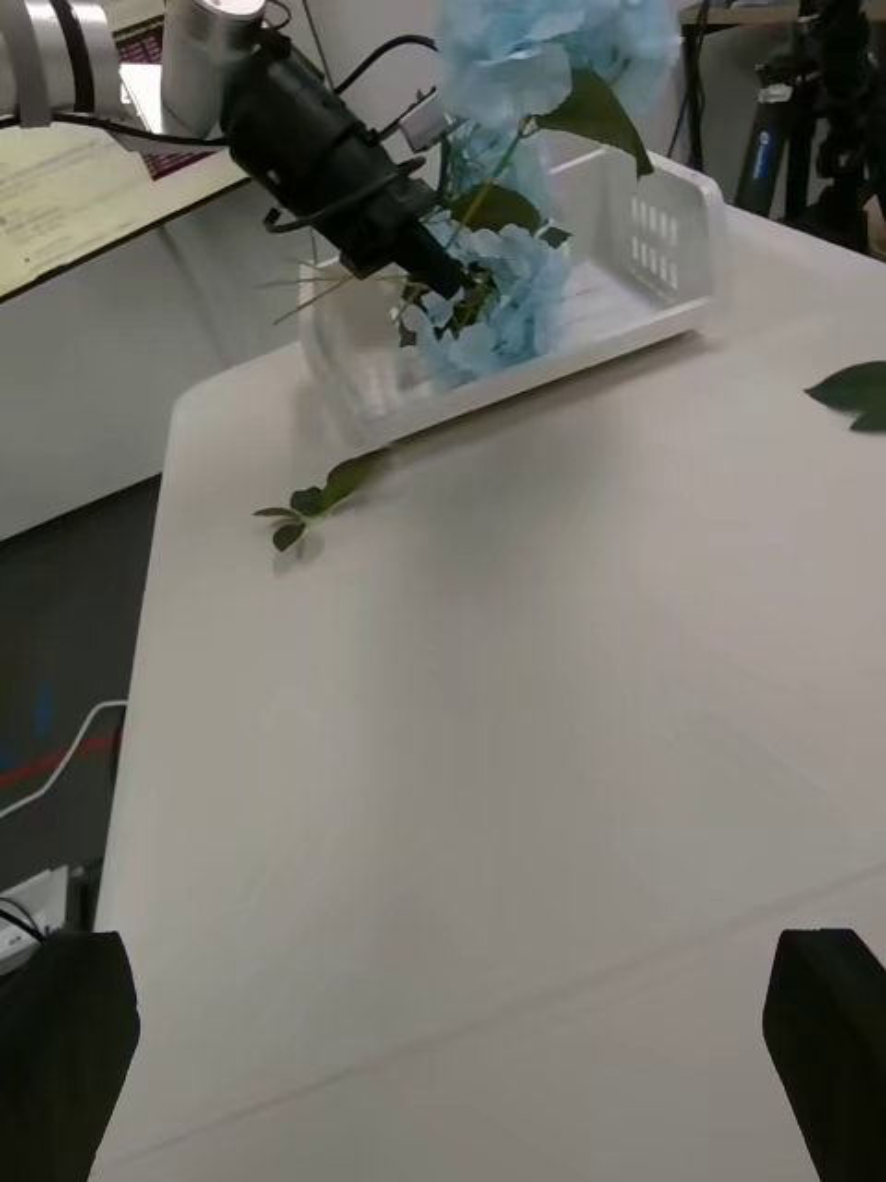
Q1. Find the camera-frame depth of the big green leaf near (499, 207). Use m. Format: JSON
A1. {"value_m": 0.59}

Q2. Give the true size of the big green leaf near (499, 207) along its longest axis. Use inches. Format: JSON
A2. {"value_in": 3}

